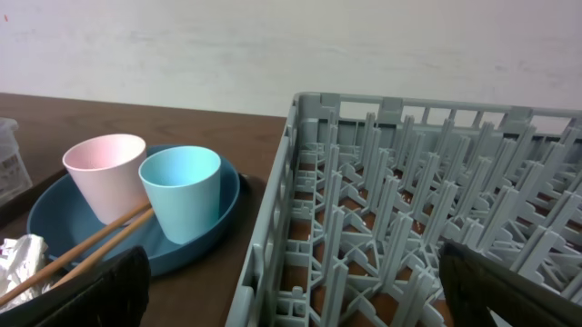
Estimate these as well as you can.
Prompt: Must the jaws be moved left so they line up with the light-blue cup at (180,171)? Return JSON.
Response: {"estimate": true}

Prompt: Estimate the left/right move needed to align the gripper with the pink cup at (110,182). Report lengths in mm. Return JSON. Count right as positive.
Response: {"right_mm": -174}

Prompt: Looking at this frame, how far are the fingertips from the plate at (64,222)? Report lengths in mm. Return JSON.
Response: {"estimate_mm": 317}

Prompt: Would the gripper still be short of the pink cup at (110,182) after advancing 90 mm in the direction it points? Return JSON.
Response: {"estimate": true}

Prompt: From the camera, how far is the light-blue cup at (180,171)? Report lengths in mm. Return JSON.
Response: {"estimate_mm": 314}

